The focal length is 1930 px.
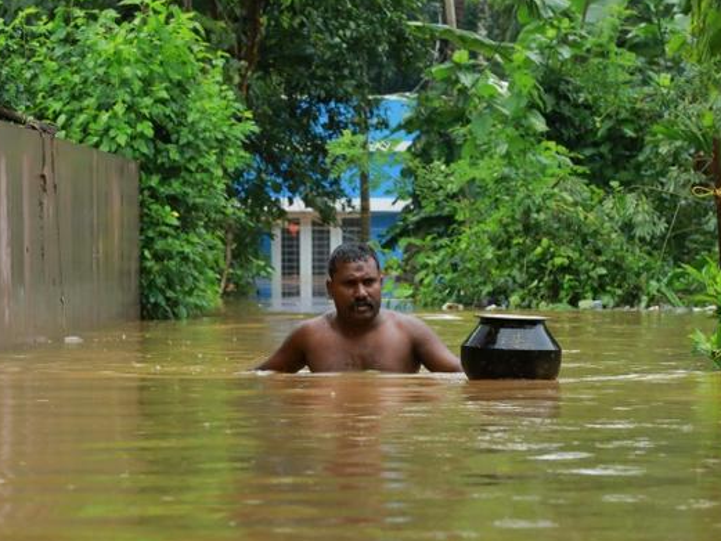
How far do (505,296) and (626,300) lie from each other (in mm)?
1555

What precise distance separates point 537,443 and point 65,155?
1056cm

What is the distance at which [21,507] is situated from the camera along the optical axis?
496 cm

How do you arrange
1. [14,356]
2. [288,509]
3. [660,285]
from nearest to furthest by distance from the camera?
1. [288,509]
2. [14,356]
3. [660,285]

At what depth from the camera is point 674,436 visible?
22.5 feet

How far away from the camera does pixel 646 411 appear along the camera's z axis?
8062mm

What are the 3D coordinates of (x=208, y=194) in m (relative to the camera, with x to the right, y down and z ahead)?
(-1.64, -0.82, 20.86)

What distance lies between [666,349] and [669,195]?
39.8 ft

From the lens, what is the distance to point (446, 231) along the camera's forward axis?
28.1 m

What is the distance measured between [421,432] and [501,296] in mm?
18004

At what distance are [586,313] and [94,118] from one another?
599cm

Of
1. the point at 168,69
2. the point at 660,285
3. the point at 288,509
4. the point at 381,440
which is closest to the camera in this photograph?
the point at 288,509

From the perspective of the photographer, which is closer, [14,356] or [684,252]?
[14,356]

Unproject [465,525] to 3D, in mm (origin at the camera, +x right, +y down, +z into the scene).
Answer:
(253, 611, 4639)

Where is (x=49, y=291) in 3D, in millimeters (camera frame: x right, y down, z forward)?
(-2488, 166, 15463)

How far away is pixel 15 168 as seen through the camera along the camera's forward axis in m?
14.5

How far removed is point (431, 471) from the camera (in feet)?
18.7

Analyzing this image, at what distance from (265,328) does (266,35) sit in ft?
48.9

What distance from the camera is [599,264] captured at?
24371mm

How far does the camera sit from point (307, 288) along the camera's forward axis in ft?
142

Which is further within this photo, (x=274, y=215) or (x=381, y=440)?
(x=274, y=215)

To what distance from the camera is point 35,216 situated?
15.2 meters

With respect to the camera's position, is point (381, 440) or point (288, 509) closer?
point (288, 509)
